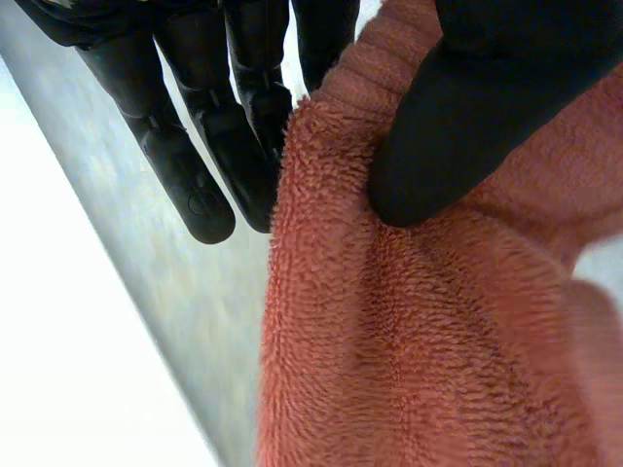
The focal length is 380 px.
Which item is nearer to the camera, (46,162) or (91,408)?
(91,408)

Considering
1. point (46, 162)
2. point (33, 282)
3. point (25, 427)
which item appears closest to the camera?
point (25, 427)

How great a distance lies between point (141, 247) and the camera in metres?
0.590

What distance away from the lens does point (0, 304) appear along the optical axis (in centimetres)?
51.6

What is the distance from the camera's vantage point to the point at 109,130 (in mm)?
693

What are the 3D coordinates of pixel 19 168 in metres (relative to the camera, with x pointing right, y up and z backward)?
(-0.499, 0.116, -0.646)

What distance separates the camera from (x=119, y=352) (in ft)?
1.661

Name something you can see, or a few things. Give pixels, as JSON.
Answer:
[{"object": "orange towel", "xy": [409, 332]}]

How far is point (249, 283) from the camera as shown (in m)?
0.531

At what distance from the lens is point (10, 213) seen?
593 millimetres

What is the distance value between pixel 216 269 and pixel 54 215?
0.297 m

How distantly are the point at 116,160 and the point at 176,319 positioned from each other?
0.320 meters

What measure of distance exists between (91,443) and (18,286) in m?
0.249

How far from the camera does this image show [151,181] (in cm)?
63.0

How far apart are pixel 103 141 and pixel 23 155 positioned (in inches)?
5.27

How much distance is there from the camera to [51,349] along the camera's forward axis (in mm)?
495

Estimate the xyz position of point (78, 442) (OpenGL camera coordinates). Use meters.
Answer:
(-0.274, -0.241, -0.444)

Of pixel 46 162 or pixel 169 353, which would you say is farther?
pixel 46 162
